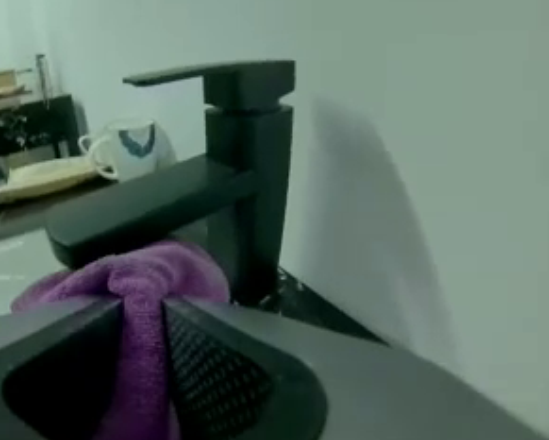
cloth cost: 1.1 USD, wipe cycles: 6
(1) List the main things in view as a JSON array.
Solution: ["black faucet", "purple cloth", "white mug", "gripper", "wall"]
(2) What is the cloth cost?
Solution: 1.1 USD
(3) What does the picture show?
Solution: A dark gripper holds a purple cloth against the spout of a black faucet, with a white mug in the background.
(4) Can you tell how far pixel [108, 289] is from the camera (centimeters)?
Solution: 10.0
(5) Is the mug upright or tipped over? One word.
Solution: Upright
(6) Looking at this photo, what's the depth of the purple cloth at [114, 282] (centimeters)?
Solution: 9.9
